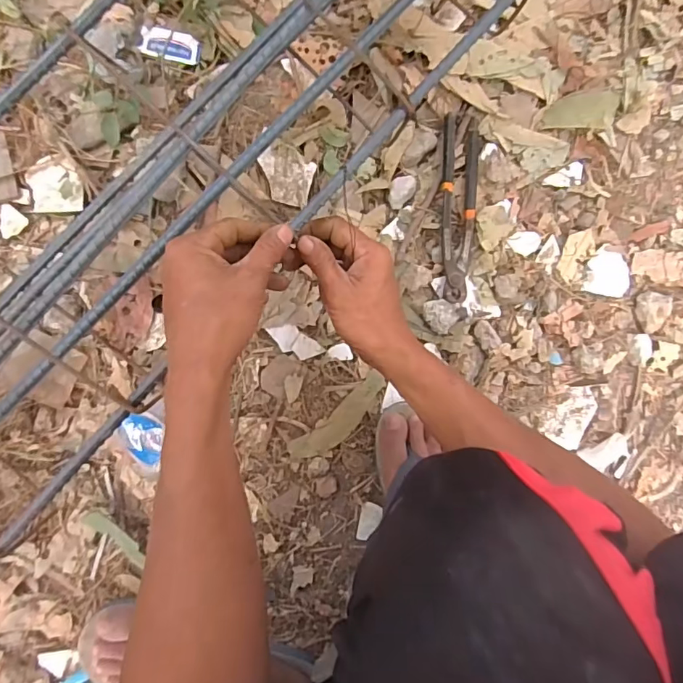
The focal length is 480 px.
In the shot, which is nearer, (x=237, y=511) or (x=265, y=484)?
(x=237, y=511)

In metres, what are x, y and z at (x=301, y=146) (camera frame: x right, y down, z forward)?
(-0.044, -0.222, 0.533)

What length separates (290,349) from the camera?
1.824 ft

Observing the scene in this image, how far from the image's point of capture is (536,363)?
579 mm

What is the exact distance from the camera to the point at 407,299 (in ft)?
1.847

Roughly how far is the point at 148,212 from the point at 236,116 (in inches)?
5.70

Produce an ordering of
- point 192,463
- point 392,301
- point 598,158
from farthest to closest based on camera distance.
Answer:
point 598,158 > point 392,301 > point 192,463

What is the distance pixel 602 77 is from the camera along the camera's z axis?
1.719 feet

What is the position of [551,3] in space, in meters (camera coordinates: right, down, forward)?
(0.242, -0.390, 0.523)

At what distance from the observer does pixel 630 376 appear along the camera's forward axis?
0.587 meters

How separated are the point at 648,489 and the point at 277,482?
18.01 inches

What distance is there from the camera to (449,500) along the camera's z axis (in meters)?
0.197

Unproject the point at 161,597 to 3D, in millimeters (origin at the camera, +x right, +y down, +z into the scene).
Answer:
(-104, 147, 293)

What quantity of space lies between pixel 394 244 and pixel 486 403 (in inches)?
9.51

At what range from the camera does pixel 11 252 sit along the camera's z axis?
0.526m

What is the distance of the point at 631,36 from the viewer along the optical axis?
532mm

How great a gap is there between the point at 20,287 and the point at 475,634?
0.462 metres

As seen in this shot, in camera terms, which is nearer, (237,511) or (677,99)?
(237,511)

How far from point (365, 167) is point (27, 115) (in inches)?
14.38

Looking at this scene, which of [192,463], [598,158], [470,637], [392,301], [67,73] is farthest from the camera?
[598,158]

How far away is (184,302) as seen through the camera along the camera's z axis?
33.0cm

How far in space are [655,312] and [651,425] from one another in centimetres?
14.3

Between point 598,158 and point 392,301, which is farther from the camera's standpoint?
point 598,158
